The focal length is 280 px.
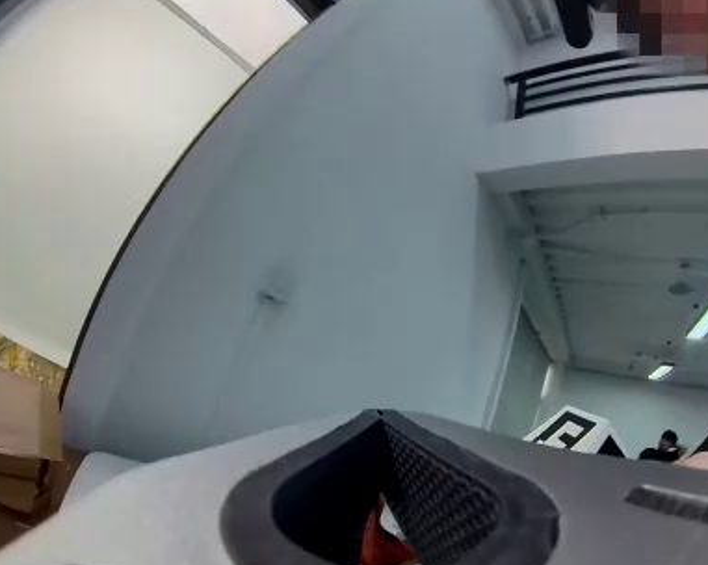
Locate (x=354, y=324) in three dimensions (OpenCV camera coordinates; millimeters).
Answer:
(-1, 142, 943)

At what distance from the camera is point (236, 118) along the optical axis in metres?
0.622

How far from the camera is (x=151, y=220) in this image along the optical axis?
521 millimetres

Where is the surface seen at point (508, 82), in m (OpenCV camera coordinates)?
(1.332, -1.771, 1.925)

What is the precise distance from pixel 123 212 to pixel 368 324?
2.888 feet

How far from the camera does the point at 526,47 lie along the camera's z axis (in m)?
2.089

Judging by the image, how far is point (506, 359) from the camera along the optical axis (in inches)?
78.44

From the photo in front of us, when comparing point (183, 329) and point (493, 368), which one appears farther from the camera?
point (493, 368)

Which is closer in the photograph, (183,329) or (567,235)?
(183,329)

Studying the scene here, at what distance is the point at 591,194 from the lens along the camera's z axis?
4.929 feet

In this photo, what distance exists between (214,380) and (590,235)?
102.99 inches

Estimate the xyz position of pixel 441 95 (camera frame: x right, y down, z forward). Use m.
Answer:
(0.434, -0.959, 1.224)

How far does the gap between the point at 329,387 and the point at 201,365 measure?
416mm

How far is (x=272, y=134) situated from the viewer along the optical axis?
2.274 feet

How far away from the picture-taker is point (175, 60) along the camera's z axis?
739 mm

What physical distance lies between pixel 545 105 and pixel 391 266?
1926mm

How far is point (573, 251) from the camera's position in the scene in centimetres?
208.6

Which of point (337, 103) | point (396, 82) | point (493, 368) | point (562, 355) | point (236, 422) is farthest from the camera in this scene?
point (562, 355)

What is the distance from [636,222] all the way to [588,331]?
95.96 inches

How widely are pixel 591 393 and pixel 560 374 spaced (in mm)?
669

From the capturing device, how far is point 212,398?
64.2 cm

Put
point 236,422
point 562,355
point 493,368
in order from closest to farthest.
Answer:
point 236,422, point 493,368, point 562,355

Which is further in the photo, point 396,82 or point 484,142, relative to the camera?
point 484,142
